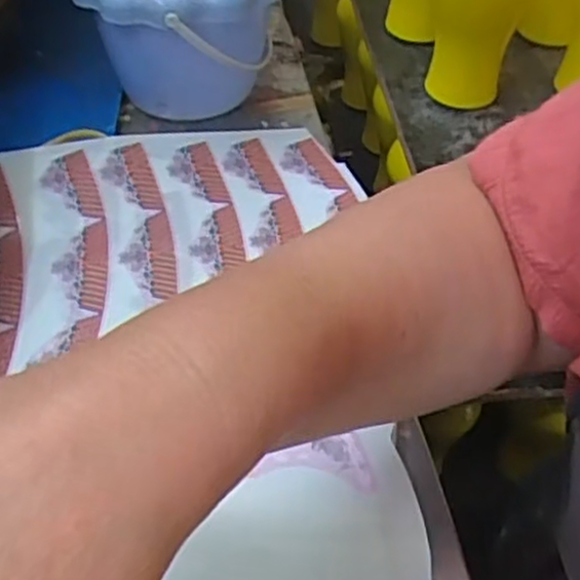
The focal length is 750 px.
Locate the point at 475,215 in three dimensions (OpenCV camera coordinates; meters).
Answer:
(0.070, -0.029, 0.288)

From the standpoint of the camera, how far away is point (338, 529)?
0.337 m

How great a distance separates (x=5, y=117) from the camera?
1.895 feet

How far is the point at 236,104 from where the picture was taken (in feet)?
1.908

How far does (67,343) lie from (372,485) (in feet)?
0.618

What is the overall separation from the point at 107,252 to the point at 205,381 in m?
0.315

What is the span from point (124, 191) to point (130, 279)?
7.8cm

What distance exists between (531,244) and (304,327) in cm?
11.9

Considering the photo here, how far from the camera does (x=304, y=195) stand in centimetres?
51.5

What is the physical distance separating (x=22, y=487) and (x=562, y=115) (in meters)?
0.219

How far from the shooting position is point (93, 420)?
16.0 centimetres

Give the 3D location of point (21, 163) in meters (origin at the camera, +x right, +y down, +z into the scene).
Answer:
(-0.186, -0.087, 0.512)

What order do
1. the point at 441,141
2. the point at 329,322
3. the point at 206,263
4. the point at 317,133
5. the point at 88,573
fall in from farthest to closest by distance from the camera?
1. the point at 441,141
2. the point at 317,133
3. the point at 206,263
4. the point at 329,322
5. the point at 88,573

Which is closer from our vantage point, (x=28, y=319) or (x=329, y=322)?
(x=329, y=322)

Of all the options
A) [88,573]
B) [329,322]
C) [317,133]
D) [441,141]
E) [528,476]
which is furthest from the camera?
[441,141]

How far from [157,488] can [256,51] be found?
0.417 metres

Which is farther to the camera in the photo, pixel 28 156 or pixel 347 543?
pixel 28 156

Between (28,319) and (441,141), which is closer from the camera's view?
(28,319)

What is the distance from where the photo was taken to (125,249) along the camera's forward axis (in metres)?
0.474

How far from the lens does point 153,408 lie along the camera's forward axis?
16.8 centimetres

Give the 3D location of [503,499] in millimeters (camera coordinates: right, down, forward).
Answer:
(113, 111, 411)

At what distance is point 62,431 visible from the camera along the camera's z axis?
157mm

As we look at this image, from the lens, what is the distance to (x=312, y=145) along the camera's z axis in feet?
1.797
